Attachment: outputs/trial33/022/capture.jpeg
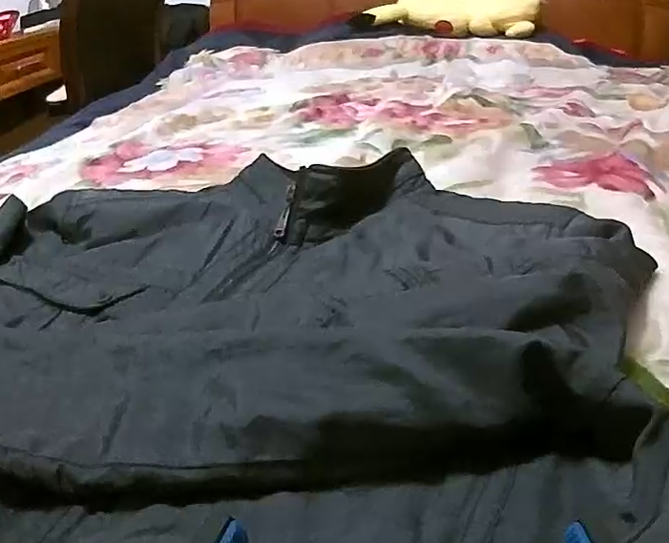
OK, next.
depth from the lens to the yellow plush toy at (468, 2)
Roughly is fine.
1464 mm

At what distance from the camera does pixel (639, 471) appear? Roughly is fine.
170 mm

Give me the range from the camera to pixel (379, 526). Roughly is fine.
180 mm

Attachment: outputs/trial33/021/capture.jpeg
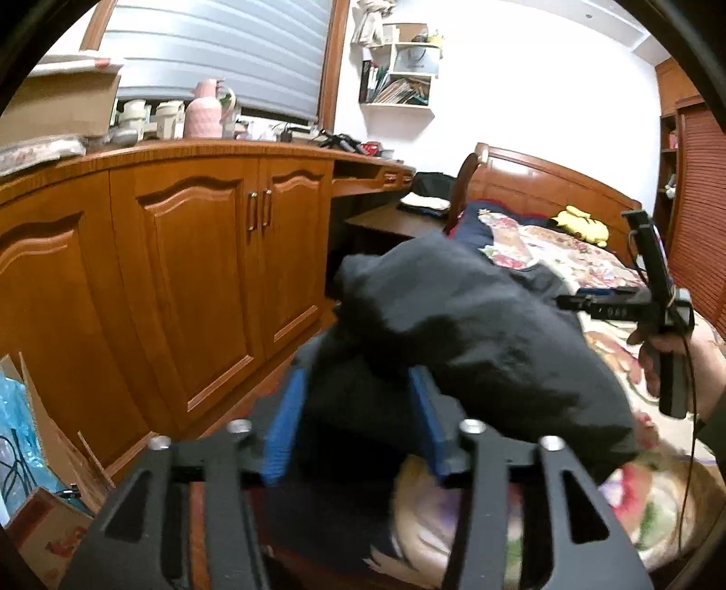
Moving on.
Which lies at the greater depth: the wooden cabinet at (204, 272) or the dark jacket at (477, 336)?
the wooden cabinet

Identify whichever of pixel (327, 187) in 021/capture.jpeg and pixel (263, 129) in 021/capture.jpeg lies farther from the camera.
pixel (327, 187) in 021/capture.jpeg

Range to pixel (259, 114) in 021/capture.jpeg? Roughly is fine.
1048 mm

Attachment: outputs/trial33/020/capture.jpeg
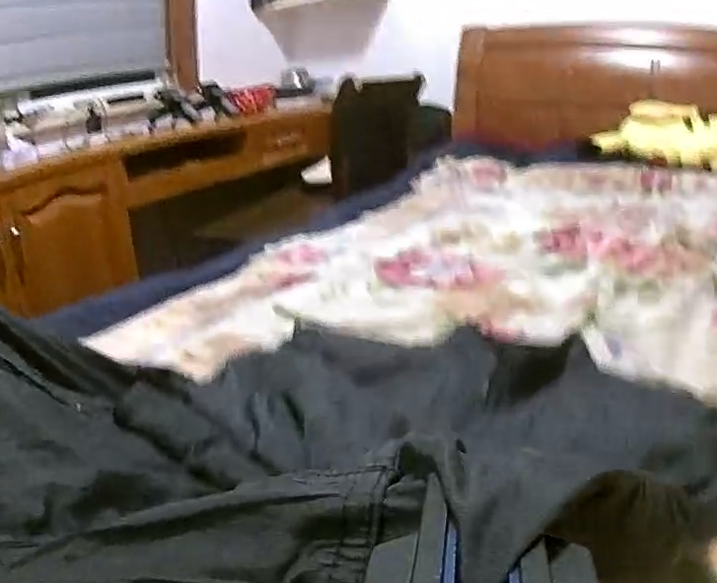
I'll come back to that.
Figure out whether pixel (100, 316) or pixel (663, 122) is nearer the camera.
pixel (100, 316)

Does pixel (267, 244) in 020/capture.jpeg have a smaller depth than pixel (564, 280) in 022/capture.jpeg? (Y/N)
N

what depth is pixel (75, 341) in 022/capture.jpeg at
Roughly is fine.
280 mm

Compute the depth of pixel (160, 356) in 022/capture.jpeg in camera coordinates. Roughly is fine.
246 mm

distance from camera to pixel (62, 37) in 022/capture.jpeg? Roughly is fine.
1234 mm

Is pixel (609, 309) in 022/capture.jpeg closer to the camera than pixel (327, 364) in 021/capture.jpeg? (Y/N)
N

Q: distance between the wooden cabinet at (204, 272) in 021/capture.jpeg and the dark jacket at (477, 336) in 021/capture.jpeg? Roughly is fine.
602 mm

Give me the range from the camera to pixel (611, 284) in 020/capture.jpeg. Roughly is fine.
975 mm

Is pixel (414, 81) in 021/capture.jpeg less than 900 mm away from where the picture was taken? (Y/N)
N

